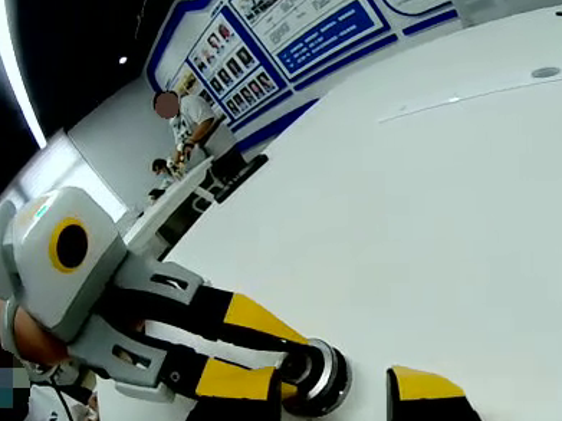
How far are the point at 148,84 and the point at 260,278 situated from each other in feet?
16.621

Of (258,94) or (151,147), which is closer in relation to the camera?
(258,94)

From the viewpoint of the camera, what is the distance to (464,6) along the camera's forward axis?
24.89 inches

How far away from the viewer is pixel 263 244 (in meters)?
0.346

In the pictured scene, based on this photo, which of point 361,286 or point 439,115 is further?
point 439,115

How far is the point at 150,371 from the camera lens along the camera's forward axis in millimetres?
126

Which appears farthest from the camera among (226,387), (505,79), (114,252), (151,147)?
(151,147)

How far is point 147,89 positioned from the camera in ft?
14.294

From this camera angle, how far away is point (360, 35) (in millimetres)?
2007

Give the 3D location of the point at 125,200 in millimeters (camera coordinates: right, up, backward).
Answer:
(-2304, 171, -4074)

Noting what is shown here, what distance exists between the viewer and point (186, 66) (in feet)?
11.489

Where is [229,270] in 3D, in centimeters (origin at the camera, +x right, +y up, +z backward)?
(-6.3, -7.1, -35.6)

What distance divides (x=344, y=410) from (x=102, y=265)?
0.501ft

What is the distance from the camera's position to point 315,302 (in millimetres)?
210

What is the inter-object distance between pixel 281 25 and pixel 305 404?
9.162 ft

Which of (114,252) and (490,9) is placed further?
(490,9)

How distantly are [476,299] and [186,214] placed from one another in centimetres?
226.6

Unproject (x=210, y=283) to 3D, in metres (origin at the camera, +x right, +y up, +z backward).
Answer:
(-0.089, -0.089, -0.362)

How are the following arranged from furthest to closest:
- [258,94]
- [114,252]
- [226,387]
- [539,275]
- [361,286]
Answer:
[258,94] > [361,286] > [114,252] > [539,275] > [226,387]

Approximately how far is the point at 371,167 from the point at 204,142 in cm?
219.8

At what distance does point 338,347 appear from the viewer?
16.3 centimetres

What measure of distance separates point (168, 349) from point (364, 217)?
0.616 ft

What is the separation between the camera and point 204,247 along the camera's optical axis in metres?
0.496
